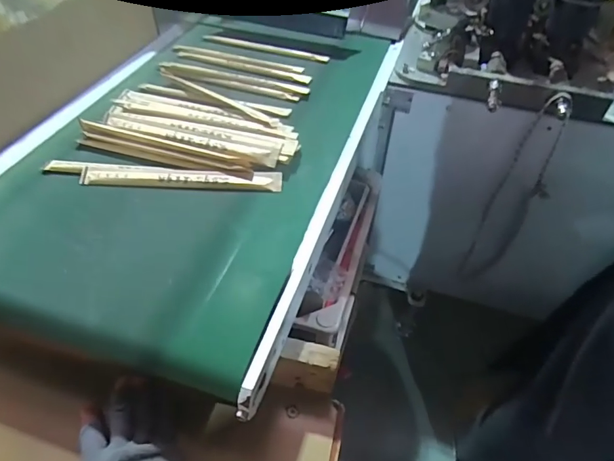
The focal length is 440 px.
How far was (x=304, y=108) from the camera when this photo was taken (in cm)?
64.6

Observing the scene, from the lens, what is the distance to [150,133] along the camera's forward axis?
21.71 inches

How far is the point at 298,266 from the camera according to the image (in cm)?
44.5

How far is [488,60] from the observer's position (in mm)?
706

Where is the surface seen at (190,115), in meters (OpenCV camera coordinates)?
(-0.150, -0.148, 0.565)

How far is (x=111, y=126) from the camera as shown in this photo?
22.01 inches

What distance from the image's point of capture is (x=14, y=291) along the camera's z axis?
1.327 ft

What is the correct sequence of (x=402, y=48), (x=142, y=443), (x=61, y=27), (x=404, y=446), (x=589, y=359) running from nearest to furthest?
(x=142, y=443) < (x=589, y=359) < (x=61, y=27) < (x=402, y=48) < (x=404, y=446)

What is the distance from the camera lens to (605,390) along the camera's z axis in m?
0.465

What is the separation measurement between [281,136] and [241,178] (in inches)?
3.24

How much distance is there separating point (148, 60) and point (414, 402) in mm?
868

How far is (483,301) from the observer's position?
91.1 cm

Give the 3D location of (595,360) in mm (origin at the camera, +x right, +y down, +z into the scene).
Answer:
(310, 140, 468)

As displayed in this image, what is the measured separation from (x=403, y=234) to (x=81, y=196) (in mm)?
643

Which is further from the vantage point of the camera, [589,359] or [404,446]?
[404,446]

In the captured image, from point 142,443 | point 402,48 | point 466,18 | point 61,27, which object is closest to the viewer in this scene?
point 142,443

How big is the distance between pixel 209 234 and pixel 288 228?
86mm

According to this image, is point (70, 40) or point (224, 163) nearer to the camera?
point (224, 163)

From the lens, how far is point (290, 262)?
45.3cm

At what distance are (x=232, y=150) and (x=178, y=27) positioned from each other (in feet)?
1.425

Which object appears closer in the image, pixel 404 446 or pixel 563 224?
pixel 563 224

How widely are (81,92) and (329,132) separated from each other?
37.6cm
